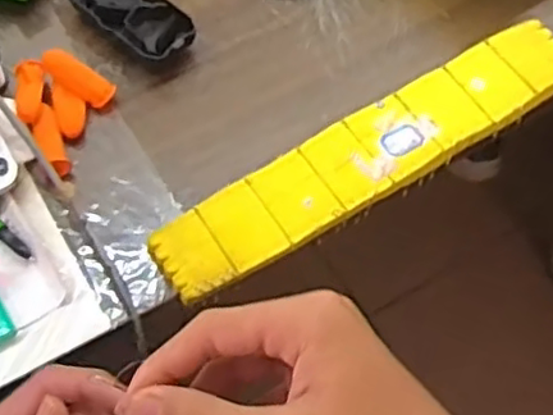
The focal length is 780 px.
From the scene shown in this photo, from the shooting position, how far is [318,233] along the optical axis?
546mm

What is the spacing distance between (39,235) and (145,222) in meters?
0.076

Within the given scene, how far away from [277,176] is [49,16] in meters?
0.249

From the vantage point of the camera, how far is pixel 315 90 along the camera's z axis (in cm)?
61.5

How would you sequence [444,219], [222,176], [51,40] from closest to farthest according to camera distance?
1. [222,176]
2. [51,40]
3. [444,219]

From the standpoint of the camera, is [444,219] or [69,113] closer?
[69,113]

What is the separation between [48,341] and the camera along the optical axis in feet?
1.657

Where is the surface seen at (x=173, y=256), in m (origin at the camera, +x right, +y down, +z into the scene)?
(-0.070, 0.033, 0.525)

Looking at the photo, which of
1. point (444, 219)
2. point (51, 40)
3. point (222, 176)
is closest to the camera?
point (222, 176)

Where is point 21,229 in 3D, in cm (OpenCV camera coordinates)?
(-18.1, 1.6, 54.0)

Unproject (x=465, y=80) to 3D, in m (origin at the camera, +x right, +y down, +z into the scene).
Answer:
(0.138, -0.094, 0.601)

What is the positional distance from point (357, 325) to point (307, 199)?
0.890ft

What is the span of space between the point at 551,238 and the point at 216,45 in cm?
83.9

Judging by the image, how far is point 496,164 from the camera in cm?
134.8

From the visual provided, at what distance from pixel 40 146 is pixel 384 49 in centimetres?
27.8

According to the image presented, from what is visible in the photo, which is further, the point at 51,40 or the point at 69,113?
the point at 51,40

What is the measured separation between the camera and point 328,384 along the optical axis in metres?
0.275

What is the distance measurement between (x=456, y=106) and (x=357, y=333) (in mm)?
347

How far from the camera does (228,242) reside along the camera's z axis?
53.2 cm

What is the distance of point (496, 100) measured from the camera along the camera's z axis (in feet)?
1.952

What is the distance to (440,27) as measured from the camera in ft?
2.100

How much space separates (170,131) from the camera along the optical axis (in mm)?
592
